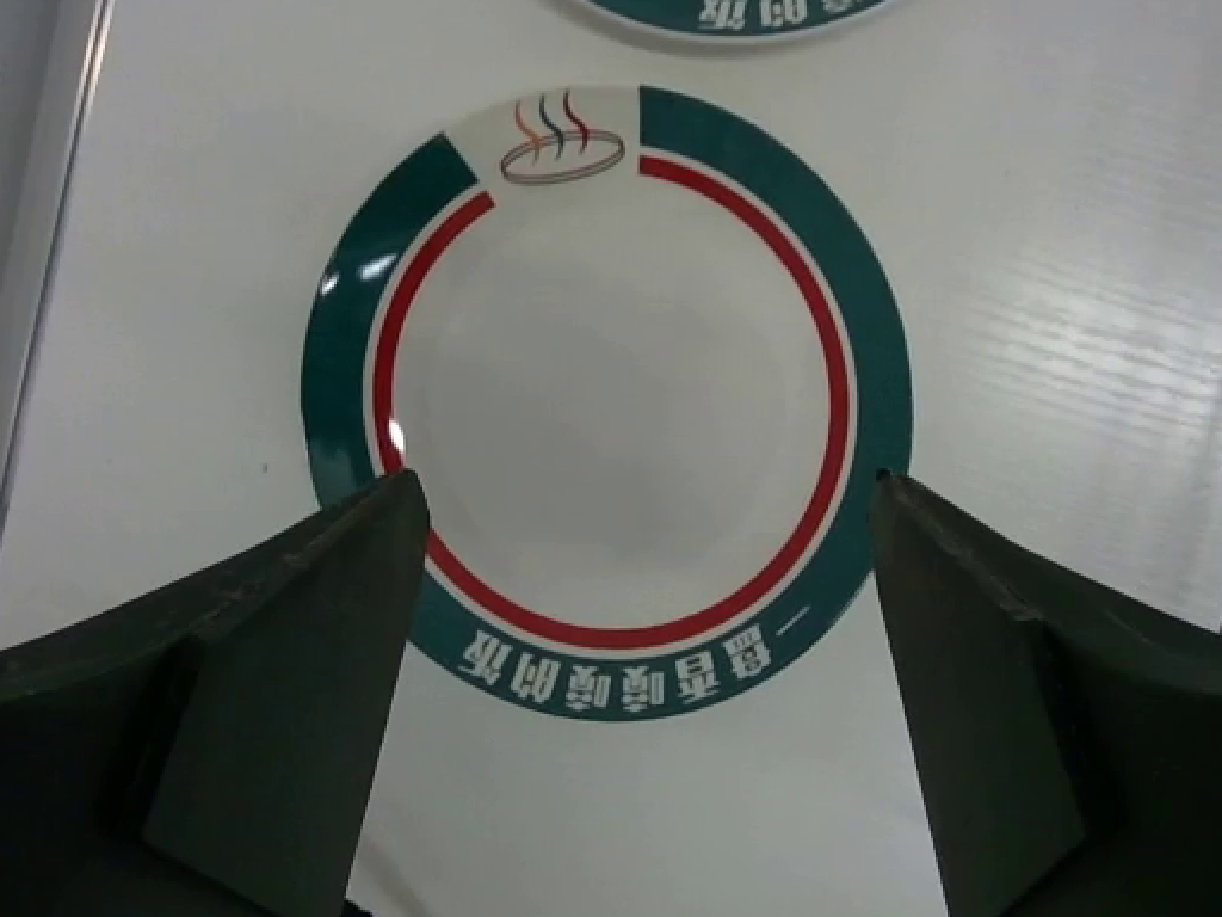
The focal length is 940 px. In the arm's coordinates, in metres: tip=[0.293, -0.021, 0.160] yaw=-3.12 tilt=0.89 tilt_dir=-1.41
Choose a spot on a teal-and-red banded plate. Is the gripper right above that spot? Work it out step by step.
Teal-and-red banded plate: at (605, 433)
Going straight down, the gripper lands at: (744, 441)
Error right in the picture ≈ -0.046 m
Error up in the picture ≈ 0.002 m
Picture right, in the arm's axes = (cos(yaw), sin(yaw)) = (cos(-3.12), sin(-3.12)) = (-1.000, -0.022)
Picture up, in the arm's axes = (-sin(yaw), cos(yaw)) = (0.022, -1.000)
Move = error right * picture right + error up * picture up = -0.046 * (-1.000, -0.022) + 0.002 * (0.022, -1.000) = (0.046, -0.001) m
Target = tip + move = (0.293, -0.021) + (0.046, -0.001) = (0.339, -0.022) m
Length of the move = sqrt(0.046^2 + (-0.001)^2) = 0.046 m
Lined up (within 0.02 m)? 0.046 >= 0.02, so no
